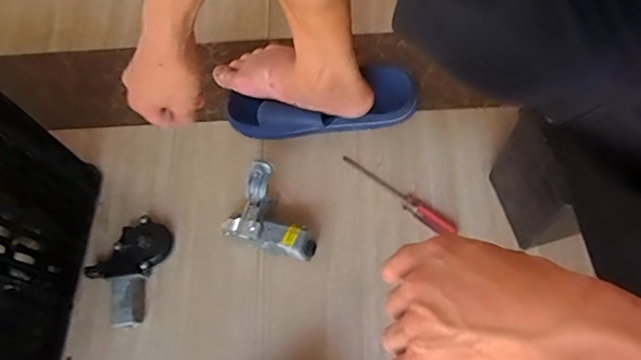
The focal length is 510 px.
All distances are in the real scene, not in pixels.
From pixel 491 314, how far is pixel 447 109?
58.3cm

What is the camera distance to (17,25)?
0.927 meters

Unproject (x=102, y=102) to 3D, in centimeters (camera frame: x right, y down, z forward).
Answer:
(-35.0, -12.4, 84.4)

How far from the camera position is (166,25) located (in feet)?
1.490

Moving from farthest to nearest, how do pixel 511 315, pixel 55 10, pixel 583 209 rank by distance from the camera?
1. pixel 55 10
2. pixel 583 209
3. pixel 511 315

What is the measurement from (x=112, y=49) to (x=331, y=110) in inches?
16.19

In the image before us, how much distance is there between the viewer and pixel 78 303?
0.698 m

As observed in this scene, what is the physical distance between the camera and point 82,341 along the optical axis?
0.678 metres

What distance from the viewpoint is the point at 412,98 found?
0.751 metres

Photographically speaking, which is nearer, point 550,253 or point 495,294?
point 495,294

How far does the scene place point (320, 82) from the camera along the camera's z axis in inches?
26.68

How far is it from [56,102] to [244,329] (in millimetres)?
474

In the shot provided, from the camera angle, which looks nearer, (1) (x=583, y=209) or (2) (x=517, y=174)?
(1) (x=583, y=209)

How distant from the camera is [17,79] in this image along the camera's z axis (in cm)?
83.3

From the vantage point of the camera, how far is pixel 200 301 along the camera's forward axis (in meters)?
0.698

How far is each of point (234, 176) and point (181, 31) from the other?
0.323 m

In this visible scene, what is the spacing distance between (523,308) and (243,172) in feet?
1.927

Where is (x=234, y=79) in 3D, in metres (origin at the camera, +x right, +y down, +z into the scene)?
(-0.126, -0.148, 0.767)

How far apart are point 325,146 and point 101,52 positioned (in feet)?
1.369

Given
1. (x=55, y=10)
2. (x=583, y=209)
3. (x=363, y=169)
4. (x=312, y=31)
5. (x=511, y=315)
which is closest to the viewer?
(x=511, y=315)

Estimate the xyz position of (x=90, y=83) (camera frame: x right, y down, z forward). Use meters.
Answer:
(-0.373, -0.157, 0.854)

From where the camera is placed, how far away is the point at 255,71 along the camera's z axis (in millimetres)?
742

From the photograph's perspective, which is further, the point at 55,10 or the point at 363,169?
the point at 55,10
